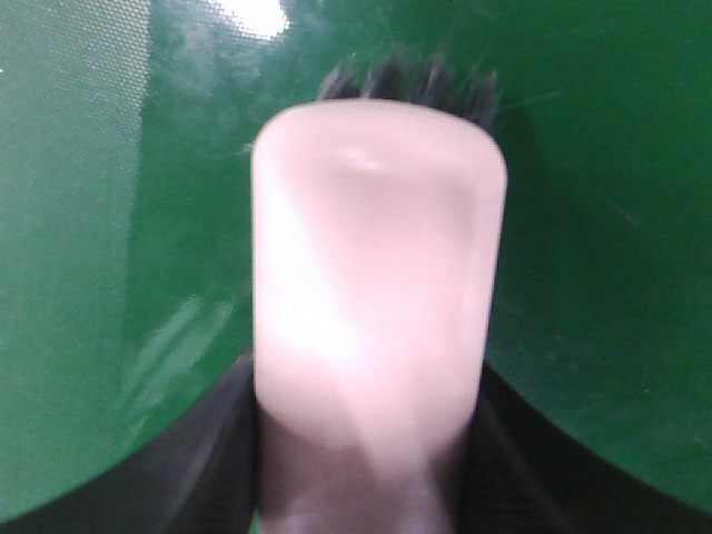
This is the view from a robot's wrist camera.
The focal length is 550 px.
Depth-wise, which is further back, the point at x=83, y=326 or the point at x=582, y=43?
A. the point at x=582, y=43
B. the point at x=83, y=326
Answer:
B
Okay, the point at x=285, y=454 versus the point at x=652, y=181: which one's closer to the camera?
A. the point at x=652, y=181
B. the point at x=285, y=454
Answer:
B
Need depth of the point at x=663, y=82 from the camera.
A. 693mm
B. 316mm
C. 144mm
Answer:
C
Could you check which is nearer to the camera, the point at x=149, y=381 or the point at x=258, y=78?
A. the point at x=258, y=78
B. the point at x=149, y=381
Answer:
A
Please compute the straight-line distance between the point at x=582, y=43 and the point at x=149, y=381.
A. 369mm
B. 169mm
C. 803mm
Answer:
B
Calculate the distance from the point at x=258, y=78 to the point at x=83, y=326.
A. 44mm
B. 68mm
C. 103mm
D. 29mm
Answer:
C
